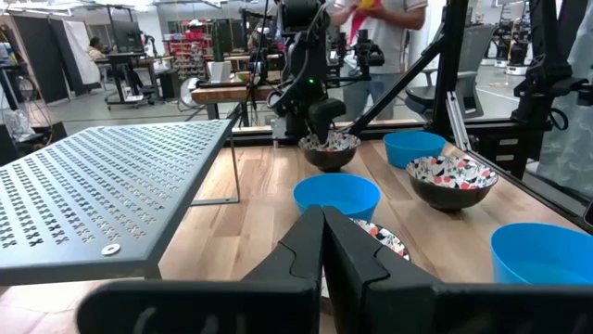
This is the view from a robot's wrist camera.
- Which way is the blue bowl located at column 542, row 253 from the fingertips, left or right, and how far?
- right 0.255 m
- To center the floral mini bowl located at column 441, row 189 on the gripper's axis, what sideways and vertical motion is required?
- right 0.180 m, down 0.107 m
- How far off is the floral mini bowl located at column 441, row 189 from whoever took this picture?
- 0.401 m
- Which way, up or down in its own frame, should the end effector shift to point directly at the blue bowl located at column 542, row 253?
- down
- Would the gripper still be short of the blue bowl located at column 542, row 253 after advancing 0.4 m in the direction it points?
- no
